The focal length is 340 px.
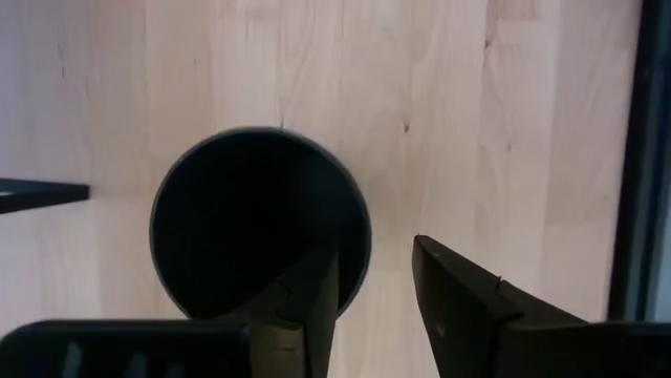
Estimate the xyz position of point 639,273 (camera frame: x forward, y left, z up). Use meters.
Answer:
(0.241, -0.216, -0.058)

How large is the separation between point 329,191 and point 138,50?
0.174m

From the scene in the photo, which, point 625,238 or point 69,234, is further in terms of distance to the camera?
point 69,234

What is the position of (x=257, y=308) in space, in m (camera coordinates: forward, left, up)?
(0.063, 0.015, -0.021)

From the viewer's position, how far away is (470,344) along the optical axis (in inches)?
2.61

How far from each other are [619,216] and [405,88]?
0.580 feet

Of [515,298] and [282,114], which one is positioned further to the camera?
[282,114]

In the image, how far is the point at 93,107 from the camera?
25.2 centimetres

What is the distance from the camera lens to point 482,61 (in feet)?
0.760

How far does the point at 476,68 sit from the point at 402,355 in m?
0.215

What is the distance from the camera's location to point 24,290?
10.65 inches

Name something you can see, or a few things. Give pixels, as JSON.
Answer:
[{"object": "black cup", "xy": [257, 222]}]

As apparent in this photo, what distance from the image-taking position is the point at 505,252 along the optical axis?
0.244 m

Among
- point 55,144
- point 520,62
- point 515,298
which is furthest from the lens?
point 55,144

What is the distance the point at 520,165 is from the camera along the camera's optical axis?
0.779ft

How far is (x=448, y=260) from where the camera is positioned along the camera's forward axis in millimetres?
84

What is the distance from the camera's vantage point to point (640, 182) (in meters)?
0.233

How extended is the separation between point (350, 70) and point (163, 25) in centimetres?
14.0
